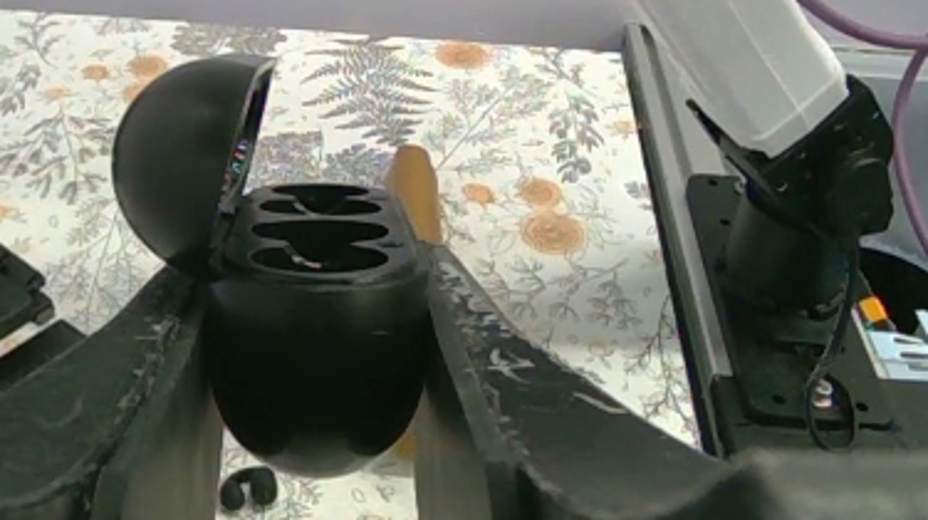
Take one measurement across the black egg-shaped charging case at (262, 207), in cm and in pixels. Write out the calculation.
Real size ≈ 4.8 cm
Endpoints: (192, 62), (380, 452)
Size in the image = √((380 − 192)² + (452 − 62)²) = 433 px
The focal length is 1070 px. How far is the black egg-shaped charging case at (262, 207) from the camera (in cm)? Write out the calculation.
Depth = focal length × real size ÷ size in the image = 1070 × 4.8 ÷ 433 = 11.9 cm
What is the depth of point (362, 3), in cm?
87.2
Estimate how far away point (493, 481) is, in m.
0.071
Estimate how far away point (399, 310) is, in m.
0.110
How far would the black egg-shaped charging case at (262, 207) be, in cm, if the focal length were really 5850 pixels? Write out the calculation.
Depth = focal length × real size ÷ size in the image = 5850 × 4.8 ÷ 433 = 64.8 cm
